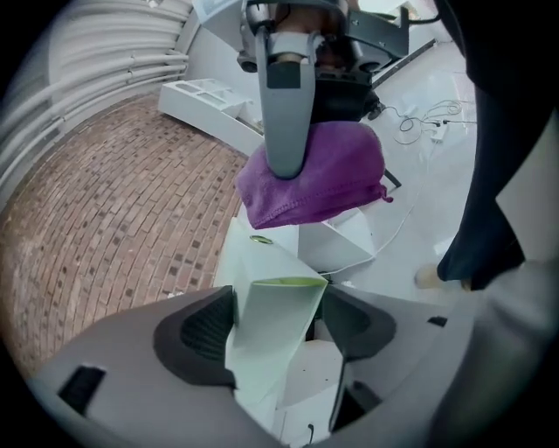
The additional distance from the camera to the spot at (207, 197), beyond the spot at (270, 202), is seven hundred twenty-nine millimetres.
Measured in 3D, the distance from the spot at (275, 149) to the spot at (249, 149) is one thousand two hundred sixty-seven millimetres.
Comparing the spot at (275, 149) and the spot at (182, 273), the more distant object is the spot at (182, 273).
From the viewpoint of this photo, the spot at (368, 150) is seventy-nine millimetres away.
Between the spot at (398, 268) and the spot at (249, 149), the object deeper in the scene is the spot at (249, 149).
